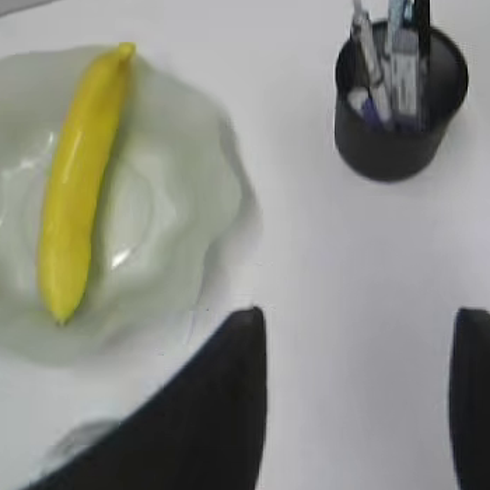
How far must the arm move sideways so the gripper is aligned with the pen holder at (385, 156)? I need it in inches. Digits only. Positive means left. -0.9
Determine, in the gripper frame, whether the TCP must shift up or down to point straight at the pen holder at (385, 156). down
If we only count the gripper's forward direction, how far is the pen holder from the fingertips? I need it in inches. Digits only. 12.5
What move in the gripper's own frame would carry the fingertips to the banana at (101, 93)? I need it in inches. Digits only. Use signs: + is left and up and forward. (+6.3, -1.4, +13.0)
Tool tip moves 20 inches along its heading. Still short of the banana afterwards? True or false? False
